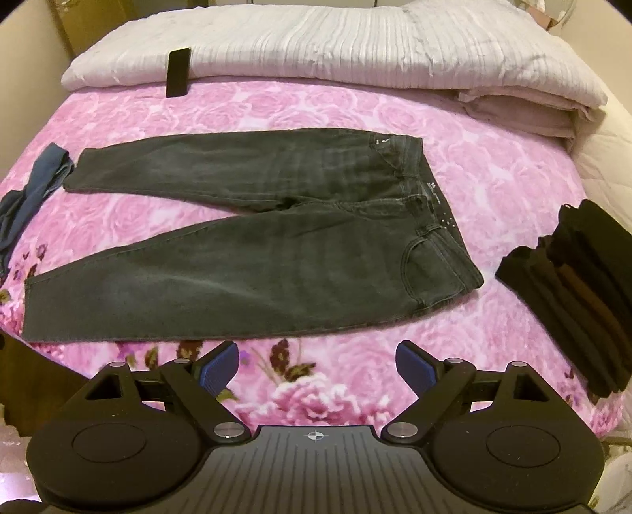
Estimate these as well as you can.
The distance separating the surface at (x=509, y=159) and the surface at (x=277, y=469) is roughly 0.848 m.
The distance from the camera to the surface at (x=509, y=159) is 0.608 m.
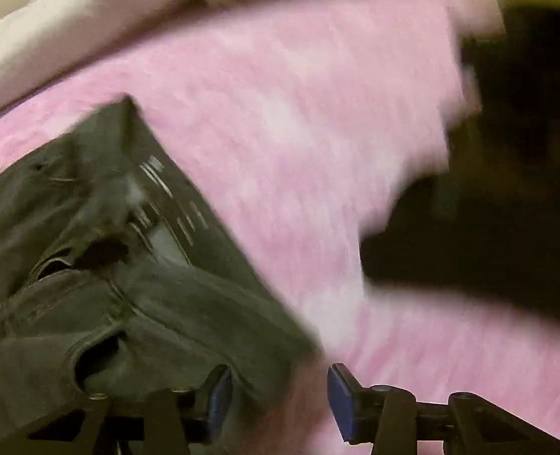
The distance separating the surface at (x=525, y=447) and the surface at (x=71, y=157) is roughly 0.447 m.
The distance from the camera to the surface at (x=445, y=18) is 0.469 m.
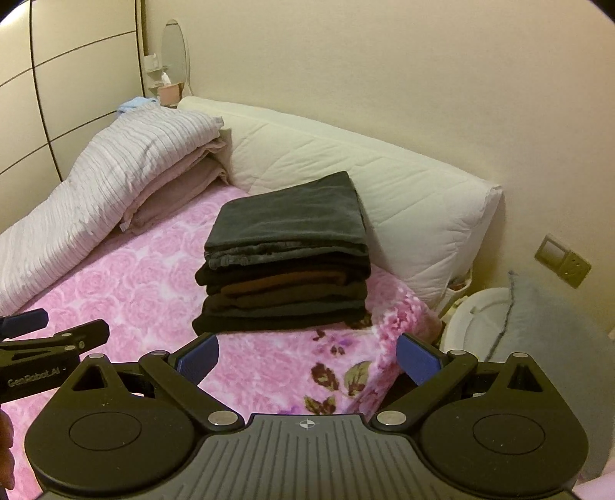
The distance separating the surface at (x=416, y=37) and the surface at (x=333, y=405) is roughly 0.809 m.
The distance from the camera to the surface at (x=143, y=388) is 0.076 m.
